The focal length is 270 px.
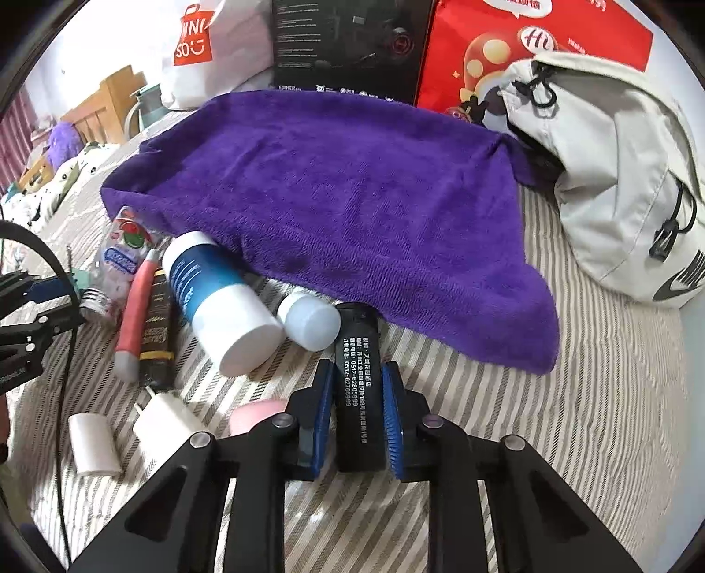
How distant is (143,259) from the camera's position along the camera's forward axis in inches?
5.51

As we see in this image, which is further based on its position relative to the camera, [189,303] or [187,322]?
[187,322]

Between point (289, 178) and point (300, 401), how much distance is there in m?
0.17

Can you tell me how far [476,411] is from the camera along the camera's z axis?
0.12 metres

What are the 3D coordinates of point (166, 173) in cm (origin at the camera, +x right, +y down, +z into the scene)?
(-18.9, -12.4, 19.5)

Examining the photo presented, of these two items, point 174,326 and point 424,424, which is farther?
point 174,326

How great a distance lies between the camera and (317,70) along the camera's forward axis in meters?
0.26

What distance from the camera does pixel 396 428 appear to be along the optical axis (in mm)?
79

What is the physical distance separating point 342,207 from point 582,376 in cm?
19.9

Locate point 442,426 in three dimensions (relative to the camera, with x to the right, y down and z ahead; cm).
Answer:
(2.6, 3.9, 7.4)

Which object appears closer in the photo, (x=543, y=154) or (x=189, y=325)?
(x=189, y=325)

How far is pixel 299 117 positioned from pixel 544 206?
0.27 meters

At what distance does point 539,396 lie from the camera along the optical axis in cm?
12.1

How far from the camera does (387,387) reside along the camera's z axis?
104 millimetres

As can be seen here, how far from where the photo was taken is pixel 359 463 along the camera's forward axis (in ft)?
0.33

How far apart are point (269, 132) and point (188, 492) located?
292mm

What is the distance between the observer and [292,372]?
4.85 inches
